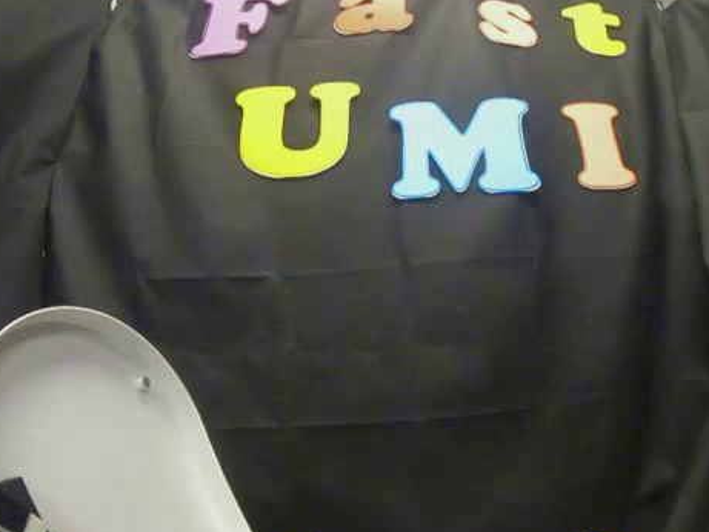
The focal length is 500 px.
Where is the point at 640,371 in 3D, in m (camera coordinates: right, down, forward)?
(0.725, 0.296, 1.112)

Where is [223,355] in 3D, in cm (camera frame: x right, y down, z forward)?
(-31.0, 22.8, 113.4)

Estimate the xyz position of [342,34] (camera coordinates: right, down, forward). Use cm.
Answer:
(-7.5, -81.7, 140.6)

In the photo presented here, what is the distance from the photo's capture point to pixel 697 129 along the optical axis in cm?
117.9

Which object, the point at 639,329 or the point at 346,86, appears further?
the point at 346,86

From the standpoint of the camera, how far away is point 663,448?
1.038 meters

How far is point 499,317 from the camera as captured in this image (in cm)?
115.3

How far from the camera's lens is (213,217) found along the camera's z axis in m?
1.219

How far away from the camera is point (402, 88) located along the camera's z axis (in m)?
1.345

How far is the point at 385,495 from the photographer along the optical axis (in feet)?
3.468

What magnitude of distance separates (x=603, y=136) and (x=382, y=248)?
0.738m

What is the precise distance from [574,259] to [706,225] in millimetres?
385

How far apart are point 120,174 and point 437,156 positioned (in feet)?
2.716

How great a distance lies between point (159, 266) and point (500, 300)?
2.745 ft

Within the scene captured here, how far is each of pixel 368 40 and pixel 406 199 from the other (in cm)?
63.2

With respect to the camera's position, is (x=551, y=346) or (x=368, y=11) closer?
(x=551, y=346)

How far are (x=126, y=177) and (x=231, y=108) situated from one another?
0.347 meters

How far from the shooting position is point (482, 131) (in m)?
1.290

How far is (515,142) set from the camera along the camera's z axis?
4.195 ft

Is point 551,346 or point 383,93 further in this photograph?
point 383,93

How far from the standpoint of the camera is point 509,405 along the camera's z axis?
1.104 meters
